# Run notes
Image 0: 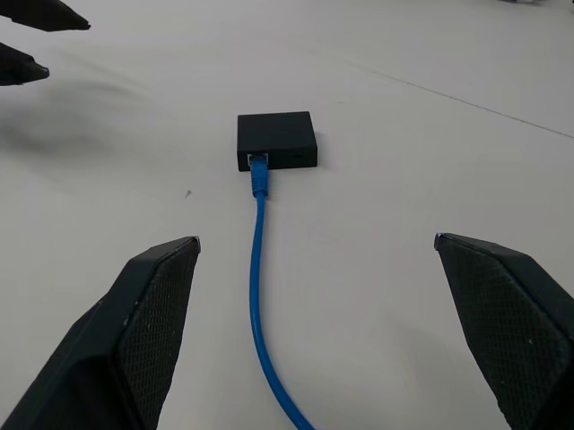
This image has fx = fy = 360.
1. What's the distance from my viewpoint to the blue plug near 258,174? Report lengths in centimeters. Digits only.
23.1
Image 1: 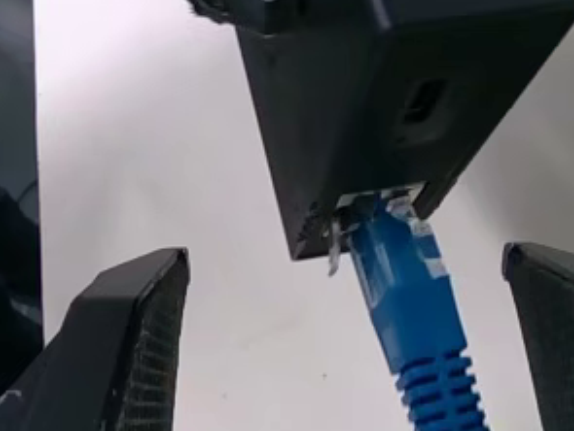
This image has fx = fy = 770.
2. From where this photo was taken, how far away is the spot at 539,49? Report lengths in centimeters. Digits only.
7.4
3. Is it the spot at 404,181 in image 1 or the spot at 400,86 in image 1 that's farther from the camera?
spot at 404,181 in image 1
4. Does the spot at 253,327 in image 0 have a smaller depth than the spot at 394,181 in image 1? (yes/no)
no
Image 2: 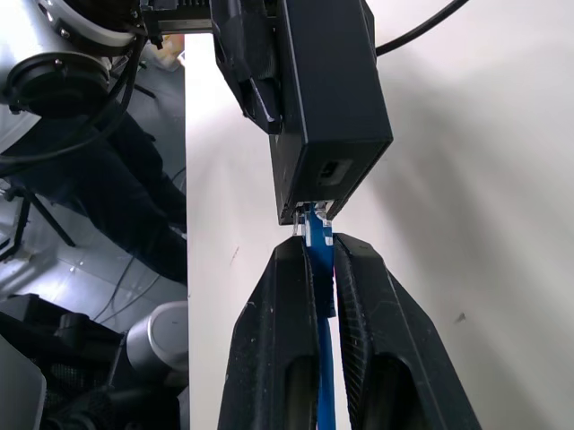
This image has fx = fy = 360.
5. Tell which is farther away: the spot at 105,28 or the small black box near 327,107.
spot at 105,28
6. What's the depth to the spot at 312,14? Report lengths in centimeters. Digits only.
7.6
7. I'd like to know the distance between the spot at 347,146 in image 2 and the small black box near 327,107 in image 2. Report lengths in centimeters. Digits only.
0.9
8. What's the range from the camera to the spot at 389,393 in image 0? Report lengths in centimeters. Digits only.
13.5
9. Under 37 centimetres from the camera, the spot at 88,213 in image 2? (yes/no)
no
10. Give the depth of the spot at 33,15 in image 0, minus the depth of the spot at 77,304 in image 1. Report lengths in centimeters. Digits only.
17.7
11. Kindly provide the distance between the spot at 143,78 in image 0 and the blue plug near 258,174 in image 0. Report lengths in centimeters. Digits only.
18.8
